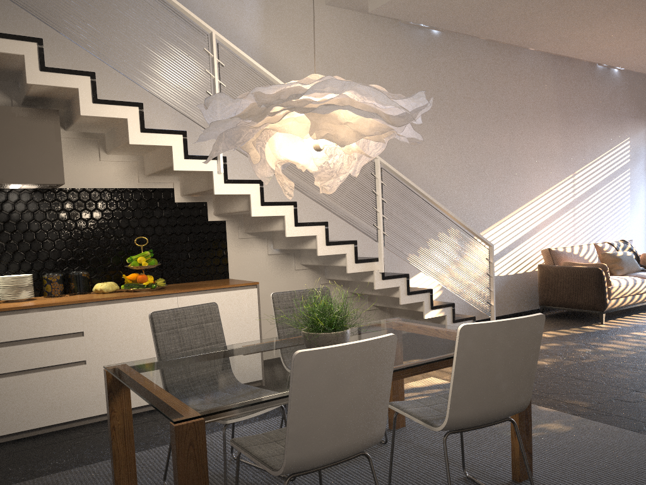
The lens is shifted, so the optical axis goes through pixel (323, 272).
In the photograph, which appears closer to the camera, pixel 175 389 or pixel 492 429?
pixel 175 389

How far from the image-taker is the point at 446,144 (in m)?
6.64

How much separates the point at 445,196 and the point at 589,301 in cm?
219

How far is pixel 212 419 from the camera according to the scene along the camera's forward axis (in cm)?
191

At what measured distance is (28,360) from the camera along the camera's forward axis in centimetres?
372

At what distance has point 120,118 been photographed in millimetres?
3735

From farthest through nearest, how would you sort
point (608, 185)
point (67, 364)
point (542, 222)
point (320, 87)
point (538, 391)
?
point (608, 185) > point (542, 222) > point (538, 391) > point (67, 364) > point (320, 87)

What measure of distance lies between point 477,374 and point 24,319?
2990mm

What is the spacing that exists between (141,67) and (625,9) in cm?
501

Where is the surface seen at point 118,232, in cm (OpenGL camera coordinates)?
(-168, 33, -459)

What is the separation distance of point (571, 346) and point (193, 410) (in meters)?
4.79

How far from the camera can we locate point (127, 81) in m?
4.60

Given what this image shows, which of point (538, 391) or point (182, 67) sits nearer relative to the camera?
point (182, 67)

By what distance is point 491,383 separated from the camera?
224 cm

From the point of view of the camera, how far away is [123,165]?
4.60 meters

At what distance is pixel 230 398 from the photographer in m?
1.99

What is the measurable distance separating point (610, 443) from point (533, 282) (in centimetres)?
472

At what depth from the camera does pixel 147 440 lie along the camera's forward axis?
3596 millimetres

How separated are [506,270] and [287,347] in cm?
524

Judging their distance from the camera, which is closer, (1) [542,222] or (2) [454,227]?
(2) [454,227]

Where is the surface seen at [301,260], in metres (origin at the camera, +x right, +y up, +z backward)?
(-0.21, 0.13, -5.52)

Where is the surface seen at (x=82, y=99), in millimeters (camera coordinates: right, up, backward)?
(-1544, 1114, -3585)

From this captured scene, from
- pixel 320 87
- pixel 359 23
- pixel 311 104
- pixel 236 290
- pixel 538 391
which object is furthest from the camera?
pixel 359 23
